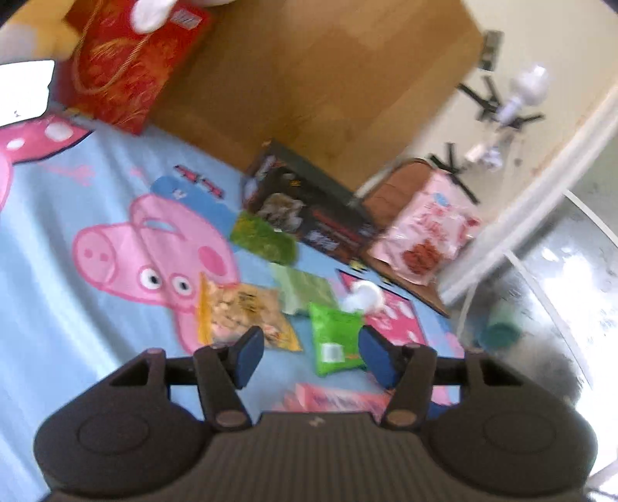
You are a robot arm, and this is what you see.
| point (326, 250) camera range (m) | 0.43 |
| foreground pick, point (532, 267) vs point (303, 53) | point (303, 53) |
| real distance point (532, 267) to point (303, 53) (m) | 0.75 |
